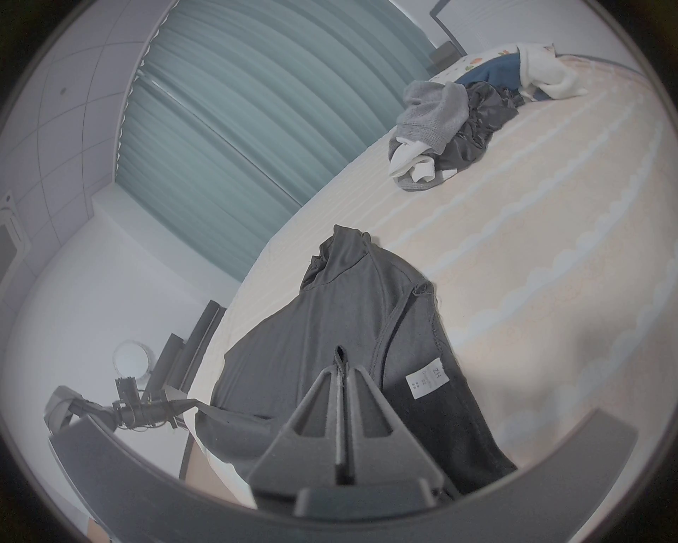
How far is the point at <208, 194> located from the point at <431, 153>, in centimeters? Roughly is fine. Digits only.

215

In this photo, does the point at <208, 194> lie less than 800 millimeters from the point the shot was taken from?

no

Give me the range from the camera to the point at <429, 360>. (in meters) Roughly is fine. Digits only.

0.13

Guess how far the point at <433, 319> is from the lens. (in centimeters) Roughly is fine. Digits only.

15

